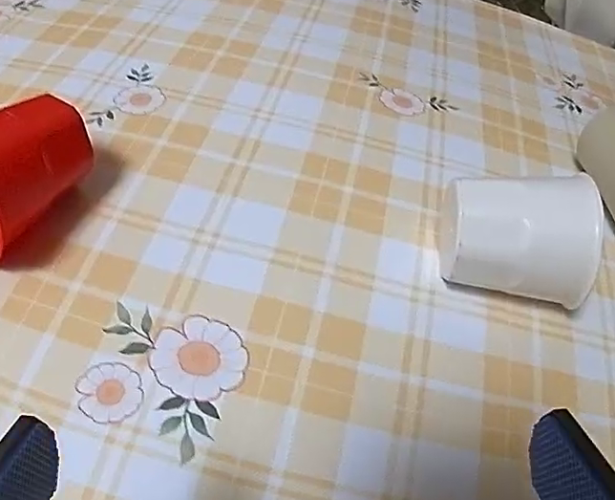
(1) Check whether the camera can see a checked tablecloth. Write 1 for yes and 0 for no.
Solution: 1
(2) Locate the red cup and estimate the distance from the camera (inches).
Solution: (1, 187), 8.5 inches
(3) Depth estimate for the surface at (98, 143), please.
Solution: Around 12.1 inches
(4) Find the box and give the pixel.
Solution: No box in view
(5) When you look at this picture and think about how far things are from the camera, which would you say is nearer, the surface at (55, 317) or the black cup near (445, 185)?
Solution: Not found
